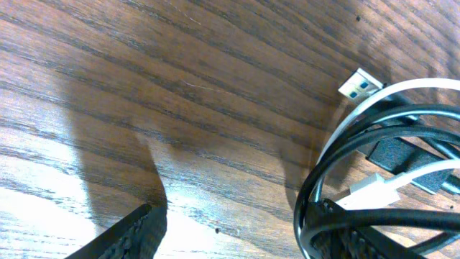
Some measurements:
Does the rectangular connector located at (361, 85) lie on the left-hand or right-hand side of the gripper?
right
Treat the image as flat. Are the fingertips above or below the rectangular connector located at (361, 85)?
Below.
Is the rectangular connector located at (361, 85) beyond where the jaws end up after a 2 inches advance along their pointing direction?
No.
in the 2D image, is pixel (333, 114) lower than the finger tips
No.
